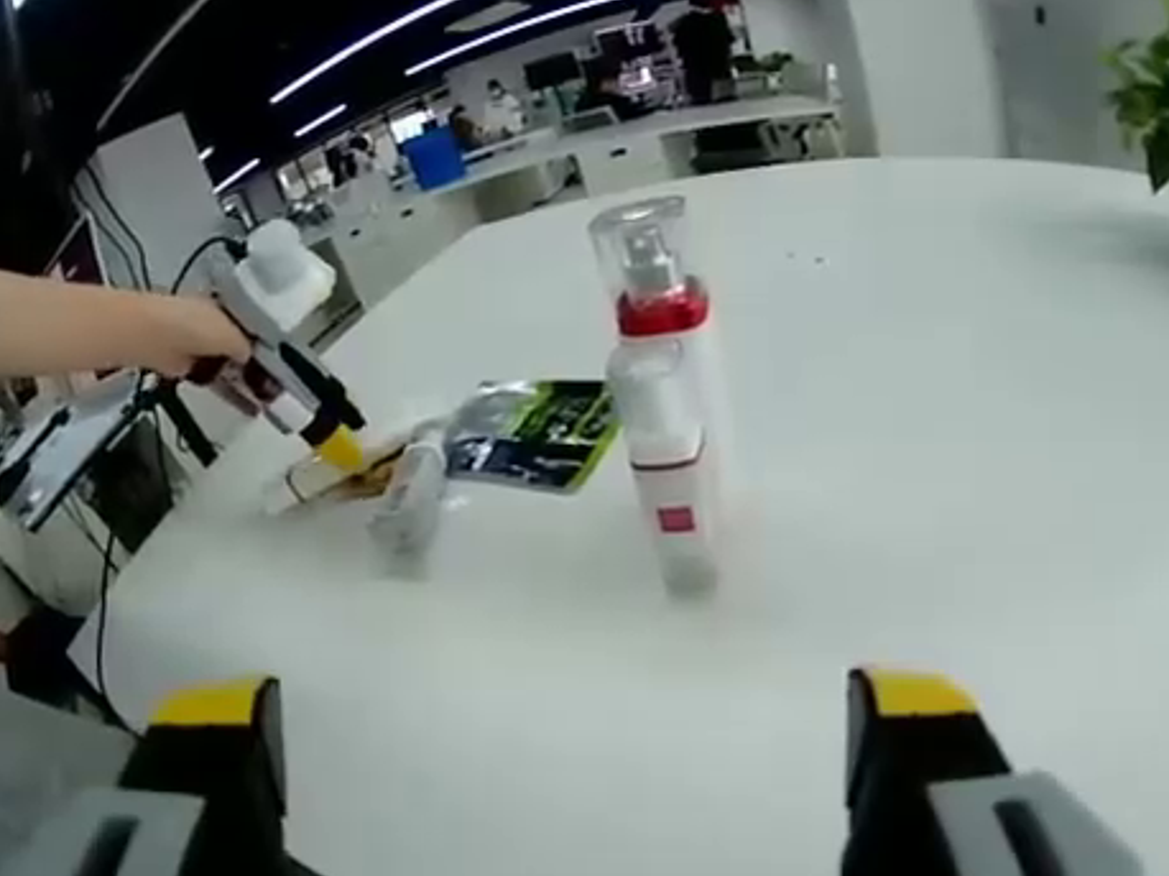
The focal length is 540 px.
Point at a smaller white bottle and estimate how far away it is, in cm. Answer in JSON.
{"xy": [654, 392], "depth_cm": 19.3}
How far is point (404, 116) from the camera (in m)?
4.712
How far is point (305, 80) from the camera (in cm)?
395.6
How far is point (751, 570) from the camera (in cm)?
24.4
